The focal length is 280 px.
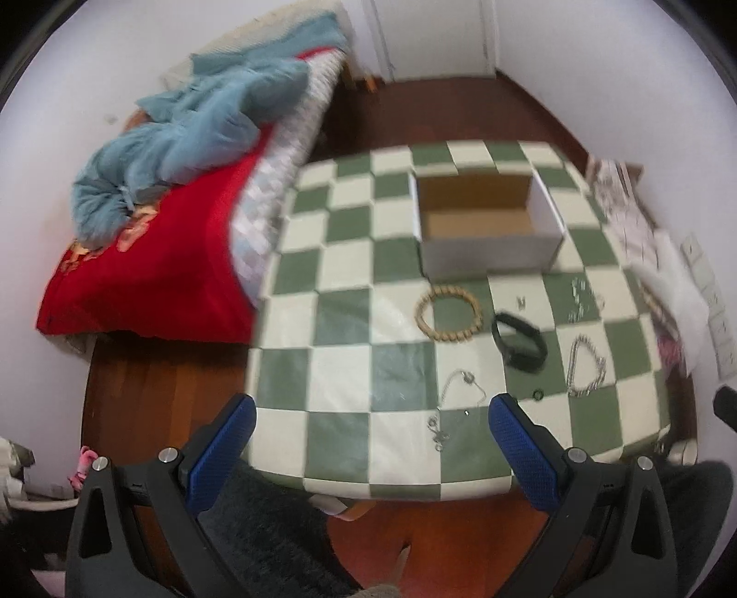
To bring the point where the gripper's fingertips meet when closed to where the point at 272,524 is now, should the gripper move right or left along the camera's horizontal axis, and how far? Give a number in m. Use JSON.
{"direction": "left", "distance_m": 0.105}

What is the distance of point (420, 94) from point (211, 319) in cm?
195.9

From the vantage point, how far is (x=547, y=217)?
0.986 feet

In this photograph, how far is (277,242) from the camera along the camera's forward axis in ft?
1.469

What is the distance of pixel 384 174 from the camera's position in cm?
47.0

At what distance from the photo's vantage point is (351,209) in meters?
0.443

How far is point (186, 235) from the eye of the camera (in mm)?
456

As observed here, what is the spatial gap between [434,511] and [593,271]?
64.2 centimetres

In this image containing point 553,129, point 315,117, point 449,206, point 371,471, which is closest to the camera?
point 371,471

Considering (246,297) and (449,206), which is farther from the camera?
(246,297)

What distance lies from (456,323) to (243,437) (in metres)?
0.276

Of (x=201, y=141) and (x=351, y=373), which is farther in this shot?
(x=201, y=141)

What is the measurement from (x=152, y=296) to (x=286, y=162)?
46.6cm

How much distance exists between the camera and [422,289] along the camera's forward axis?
0.352 m

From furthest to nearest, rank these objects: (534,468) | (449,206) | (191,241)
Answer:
(191,241) > (449,206) > (534,468)

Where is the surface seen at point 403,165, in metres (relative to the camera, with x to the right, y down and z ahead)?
(0.060, -0.271, 0.471)

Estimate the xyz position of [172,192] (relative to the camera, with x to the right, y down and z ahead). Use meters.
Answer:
(-0.544, -0.328, 0.582)

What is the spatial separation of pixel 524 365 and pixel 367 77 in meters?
2.356

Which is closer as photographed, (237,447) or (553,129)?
(237,447)

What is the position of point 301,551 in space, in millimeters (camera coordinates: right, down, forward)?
(-75, 258, 217)

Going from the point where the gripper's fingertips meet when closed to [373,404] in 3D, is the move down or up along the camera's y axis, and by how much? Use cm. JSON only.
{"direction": "down", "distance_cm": 6.7}

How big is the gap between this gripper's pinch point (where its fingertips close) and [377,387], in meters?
0.186

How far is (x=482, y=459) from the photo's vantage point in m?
0.250

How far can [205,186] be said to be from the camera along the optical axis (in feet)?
1.700

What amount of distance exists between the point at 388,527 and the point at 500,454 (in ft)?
1.741

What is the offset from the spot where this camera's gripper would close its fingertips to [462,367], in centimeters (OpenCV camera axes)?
(10.1, 2.6, 16.9)

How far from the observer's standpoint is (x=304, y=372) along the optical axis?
336mm
